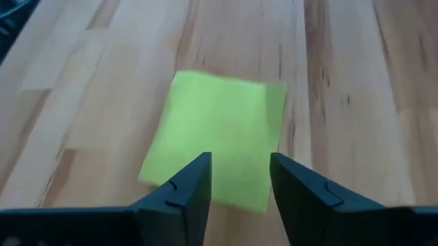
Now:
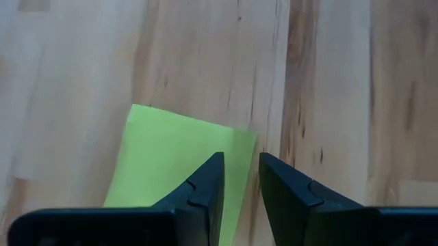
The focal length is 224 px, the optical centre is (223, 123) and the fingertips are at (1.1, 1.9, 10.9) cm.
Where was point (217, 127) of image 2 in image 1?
[250, 86]
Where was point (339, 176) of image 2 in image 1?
[368, 114]
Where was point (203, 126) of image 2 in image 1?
[238, 86]
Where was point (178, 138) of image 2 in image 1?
[217, 95]
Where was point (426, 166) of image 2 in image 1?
out of view
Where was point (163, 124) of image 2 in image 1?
[204, 83]
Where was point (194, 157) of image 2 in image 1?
[231, 111]
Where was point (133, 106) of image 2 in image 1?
[177, 73]
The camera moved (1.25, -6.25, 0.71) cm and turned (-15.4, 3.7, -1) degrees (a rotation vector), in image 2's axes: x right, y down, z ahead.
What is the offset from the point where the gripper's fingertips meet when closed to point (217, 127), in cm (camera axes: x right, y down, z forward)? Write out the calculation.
In image 1: (250, 86)
Lens distortion: small
With the camera's turn undone = (250, 86) rotated by (15.4, -3.7, 1) degrees = (238, 20)
Parallax in y = 20 - 127 = -107 px
Pixels from centre = 20 - 123 = -103 px
Depth = (focal length * move down - pixels from centre * move ahead) / parallax = (224 * (-6.25) - (-103) * 0.71) / (-107) = (-1400 - (-73.13)) / (-107) = -1326.87 / (-107) = 12.4 cm
Right of the camera = (x - centre x) * depth / focal length = (217 - 223) * 12.4 / 224 = -0.3 cm
Down from the camera = (y - centre y) * depth / focal length = (127 - 123) * 12.4 / 224 = 0.2 cm
Offset = (right, down, depth) - fingertips = (-0.3, 0.2, 12.4) - (1.1, 1.9, 10.9) = (-1.4, -1.7, 1.5) cm
Would the fingertips close on that exact spot? no
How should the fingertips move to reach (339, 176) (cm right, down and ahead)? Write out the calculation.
In image 1: (368, 114)
Lens distortion: small
With the camera's turn undone = (368, 114) rotated by (15.4, -3.7, 1) degrees = (355, 56)
Parallax in y = 56 - 176 = -120 px
Pixels from centre = 56 - 123 = -67 px
Depth = (focal length * move down - pixels from centre * move ahead) / parallax = (224 * (-6.25) - (-67) * 0.71) / (-120) = (-1400 - (-47.57)) / (-120) = -1352.43 / (-120) = 11.3 cm
Right of the camera = (x - centre x) * depth / focal length = (339 - 223) * 11.3 / 224 = 5.9 cm
Down from the camera = (y - centre y) * depth / focal length = (176 - 123) * 11.3 / 224 = 2.7 cm
Offset = (right, down, depth) - fingertips = (5.9, 2.7, 11.3) - (1.1, 1.9, 10.9) = (4.8, 0.8, 0.4) cm
Would the fingertips close on that exact spot? maybe
